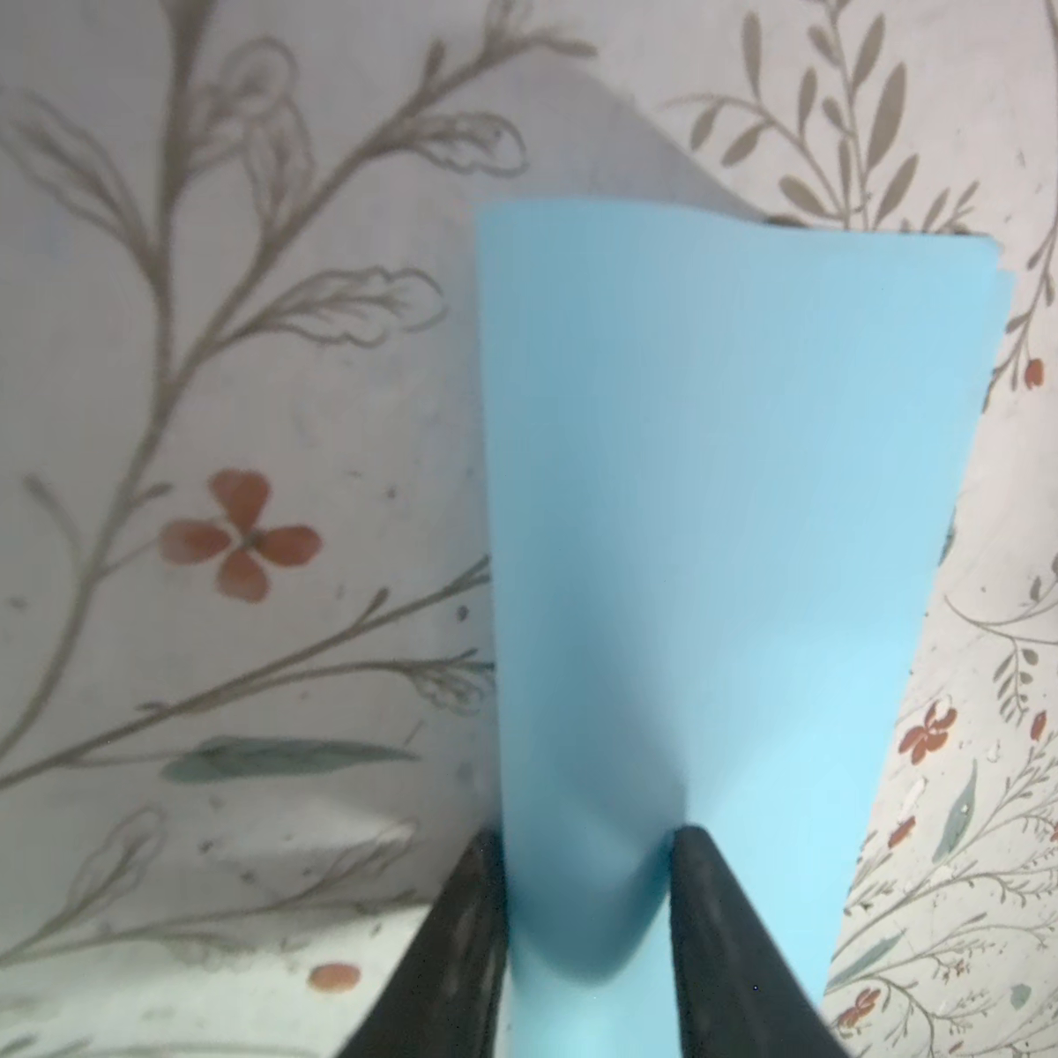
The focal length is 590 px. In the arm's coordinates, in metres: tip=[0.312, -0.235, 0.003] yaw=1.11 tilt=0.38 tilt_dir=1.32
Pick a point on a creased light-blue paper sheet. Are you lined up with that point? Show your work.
Creased light-blue paper sheet: pixel (693, 696)
Going straight down, the gripper lands at: (570, 824)
Error right in the picture ≈ 0.021 m
Error up in the picture ≈ 0.021 m
Picture right, in the arm's axes = (cos(yaw), sin(yaw)) = (cos(1.11), sin(1.11)) = (0.445, 0.896)
Picture up, in the arm's axes = (-sin(yaw), cos(yaw)) = (-0.896, 0.445)
Move = error right × picture right + error up × picture up = 0.021 × (0.445, 0.896) + 0.021 × (-0.896, 0.445) = (-0.009, 0.028) m
Goal = tip + move = (0.312, -0.235) + (-0.009, 0.028) = (0.303, -0.207) m
Distance to move = √((-0.009)² + 0.028²) = 0.029 m
Lined up (within 0.02 m)? 0.029 ≥ 0.02, so no
